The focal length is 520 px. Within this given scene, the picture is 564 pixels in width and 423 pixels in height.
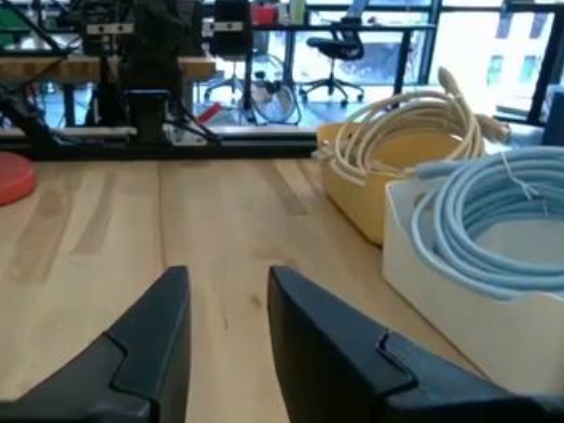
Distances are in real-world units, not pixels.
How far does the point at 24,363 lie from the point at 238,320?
159 millimetres

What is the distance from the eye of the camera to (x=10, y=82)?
1539mm

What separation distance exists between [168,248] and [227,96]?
377.6 centimetres

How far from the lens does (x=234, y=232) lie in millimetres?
539

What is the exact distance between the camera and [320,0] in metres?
4.227

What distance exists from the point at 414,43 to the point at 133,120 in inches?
163.91

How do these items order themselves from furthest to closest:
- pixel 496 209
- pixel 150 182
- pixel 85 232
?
pixel 150 182, pixel 85 232, pixel 496 209

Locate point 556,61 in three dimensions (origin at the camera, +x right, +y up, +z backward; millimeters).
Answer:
(1944, 1085, -4112)

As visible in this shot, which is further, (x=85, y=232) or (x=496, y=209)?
(x=85, y=232)

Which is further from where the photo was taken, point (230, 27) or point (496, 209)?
point (230, 27)

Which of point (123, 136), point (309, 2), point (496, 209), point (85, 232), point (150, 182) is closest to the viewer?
point (496, 209)

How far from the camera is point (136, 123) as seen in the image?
716 mm

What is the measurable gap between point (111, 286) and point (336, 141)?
0.999 ft

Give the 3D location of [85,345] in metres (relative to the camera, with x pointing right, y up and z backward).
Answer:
(-0.139, -0.095, -0.350)

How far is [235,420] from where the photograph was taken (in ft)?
1.014

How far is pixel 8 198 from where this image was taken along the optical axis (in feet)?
1.818

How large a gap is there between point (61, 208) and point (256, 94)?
3.723 m

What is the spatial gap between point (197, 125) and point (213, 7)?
0.217m

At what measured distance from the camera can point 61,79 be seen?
60.70 inches

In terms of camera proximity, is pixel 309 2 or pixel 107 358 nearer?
pixel 107 358

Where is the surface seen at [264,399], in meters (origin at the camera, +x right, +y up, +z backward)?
(-0.012, -0.118, -0.328)

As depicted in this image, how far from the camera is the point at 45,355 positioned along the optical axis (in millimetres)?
334

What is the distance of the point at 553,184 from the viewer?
1.407 feet
